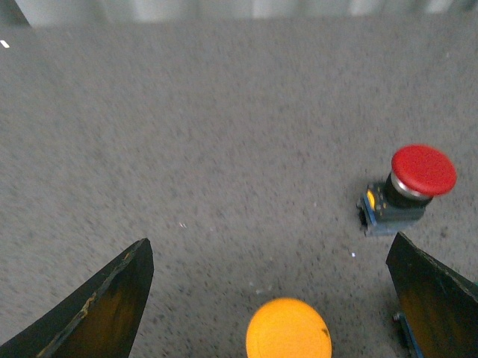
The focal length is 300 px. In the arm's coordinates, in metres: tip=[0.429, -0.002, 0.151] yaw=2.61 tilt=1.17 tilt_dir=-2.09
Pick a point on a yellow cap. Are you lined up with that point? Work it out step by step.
Yellow cap: pixel (286, 328)
Going straight down, the gripper lands at: (252, 326)
Offset right in the picture ≈ 0.013 m
Offset up in the picture ≈ -0.016 m
Picture right, in the arm's axes = (cos(yaw), sin(yaw)) = (cos(2.61), sin(2.61)) = (-0.862, 0.507)
Picture up, in the arm's axes = (-sin(yaw), cos(yaw)) = (-0.507, -0.862)
Move = offset right × picture right + offset up × picture up = 0.013 × (-0.862, 0.507) + (-0.016) × (-0.507, -0.862) = (-0.003, 0.020) m
Target = tip + move = (0.429, -0.002) + (-0.003, 0.020) = (0.426, 0.018) m
Length of the move = √((-0.003)² + 0.020²) = 0.02022 m
Lined up (within 0.02 m)? 0.02022 ≥ 0.02, so no
